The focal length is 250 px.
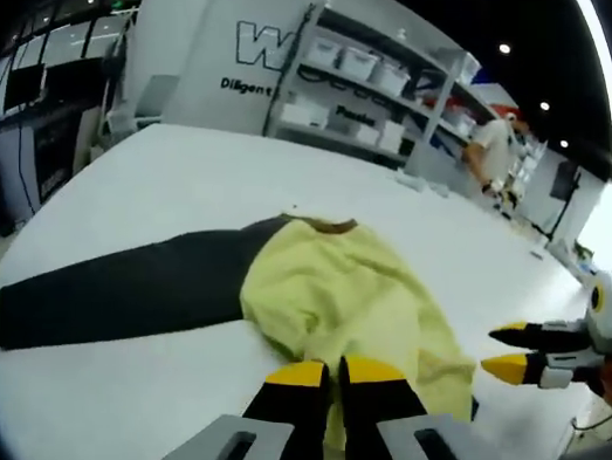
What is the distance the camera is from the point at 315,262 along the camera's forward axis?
0.32 m

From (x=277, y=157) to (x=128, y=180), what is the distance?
457 millimetres

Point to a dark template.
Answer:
(121, 299)

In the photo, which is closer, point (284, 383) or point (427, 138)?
point (284, 383)

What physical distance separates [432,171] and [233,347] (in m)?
1.45

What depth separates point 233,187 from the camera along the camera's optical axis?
46.6 centimetres

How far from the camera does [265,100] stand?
2282mm

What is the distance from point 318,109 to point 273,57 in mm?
759

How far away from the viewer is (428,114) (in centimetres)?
209.1

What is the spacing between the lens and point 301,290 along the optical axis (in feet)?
0.89

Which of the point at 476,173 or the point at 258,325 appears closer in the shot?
the point at 258,325

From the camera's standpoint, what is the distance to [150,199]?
351 millimetres

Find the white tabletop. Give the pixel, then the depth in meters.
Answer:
(132, 173), 0.407 meters

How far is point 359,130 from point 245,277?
228.4 cm

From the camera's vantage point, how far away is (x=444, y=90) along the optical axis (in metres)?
1.96

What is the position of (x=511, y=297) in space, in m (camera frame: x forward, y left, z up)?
(0.404, -0.461, -0.150)

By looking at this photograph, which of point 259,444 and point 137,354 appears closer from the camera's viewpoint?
point 259,444

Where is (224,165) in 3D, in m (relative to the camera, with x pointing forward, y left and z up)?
(0.556, 0.196, 0.152)

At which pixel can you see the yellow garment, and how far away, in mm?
(348,304), 259 mm

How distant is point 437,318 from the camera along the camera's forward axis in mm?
275
